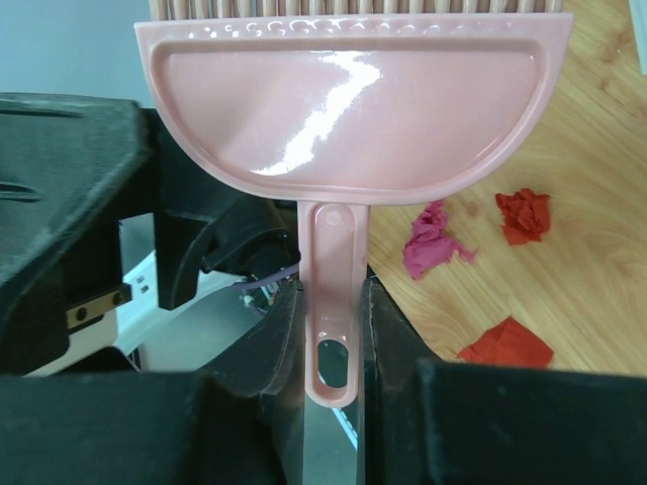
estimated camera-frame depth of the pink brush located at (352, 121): 0.121 metres.
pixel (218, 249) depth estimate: 0.362 metres.
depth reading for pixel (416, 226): 0.398 metres.
